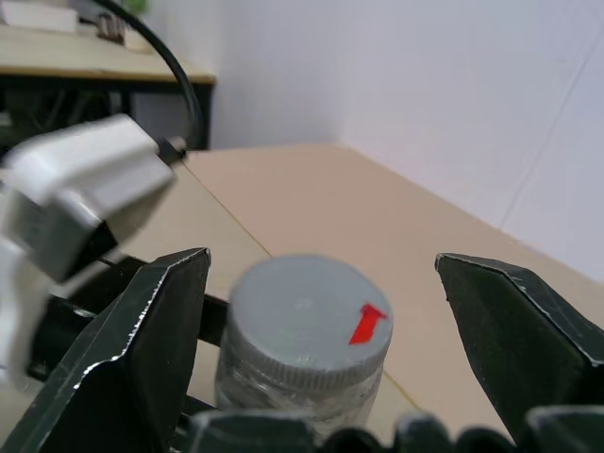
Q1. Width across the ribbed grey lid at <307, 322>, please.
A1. To grasp the ribbed grey lid at <307, 322>, the gripper must open about 4.7 centimetres.

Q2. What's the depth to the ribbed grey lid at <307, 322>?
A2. From the viewpoint of this photo, the ribbed grey lid at <307, 322> is 10.5 centimetres away.

